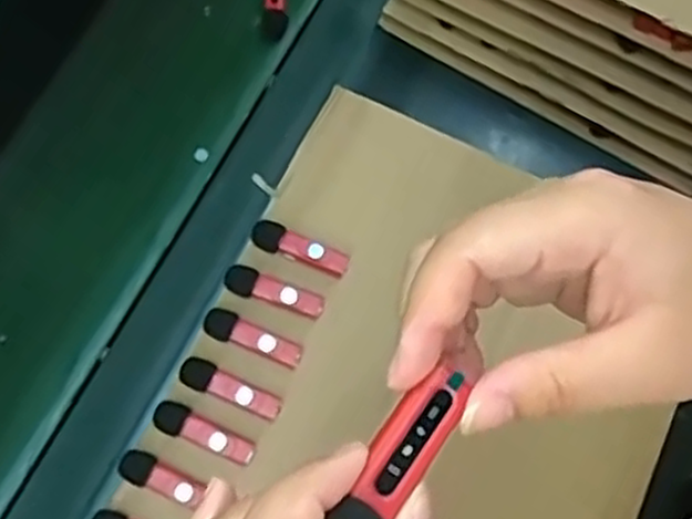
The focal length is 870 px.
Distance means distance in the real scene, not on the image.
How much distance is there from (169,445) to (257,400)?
0.192 ft

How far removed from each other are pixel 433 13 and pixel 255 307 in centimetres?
27.1

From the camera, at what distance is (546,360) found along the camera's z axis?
9.37 inches

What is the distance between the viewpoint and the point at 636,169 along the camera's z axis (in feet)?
2.213

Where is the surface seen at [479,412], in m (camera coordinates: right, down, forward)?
(0.037, 0.042, 0.238)

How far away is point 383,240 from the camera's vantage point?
0.582m

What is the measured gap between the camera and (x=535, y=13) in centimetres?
61.1

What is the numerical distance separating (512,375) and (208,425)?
338 millimetres

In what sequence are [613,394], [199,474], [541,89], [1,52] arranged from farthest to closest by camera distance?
[1,52] > [541,89] > [199,474] > [613,394]

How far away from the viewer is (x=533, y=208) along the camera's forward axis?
234 mm

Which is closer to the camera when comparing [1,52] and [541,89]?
[541,89]

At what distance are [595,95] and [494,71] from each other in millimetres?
81

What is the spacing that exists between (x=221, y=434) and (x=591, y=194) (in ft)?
1.184

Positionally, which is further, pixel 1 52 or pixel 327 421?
pixel 1 52

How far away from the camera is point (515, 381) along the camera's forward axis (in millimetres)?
237

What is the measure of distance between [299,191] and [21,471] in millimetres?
275

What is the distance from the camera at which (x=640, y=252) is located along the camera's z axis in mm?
232

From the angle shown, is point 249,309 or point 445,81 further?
point 445,81

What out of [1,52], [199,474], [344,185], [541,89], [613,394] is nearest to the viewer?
[613,394]

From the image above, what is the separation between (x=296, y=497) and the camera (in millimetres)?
216

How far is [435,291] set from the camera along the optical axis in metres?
0.236

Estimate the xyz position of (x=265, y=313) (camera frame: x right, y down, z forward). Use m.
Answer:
(-0.051, 0.034, 0.559)

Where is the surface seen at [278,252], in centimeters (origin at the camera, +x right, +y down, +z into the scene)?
(-4.4, -0.5, 57.1)
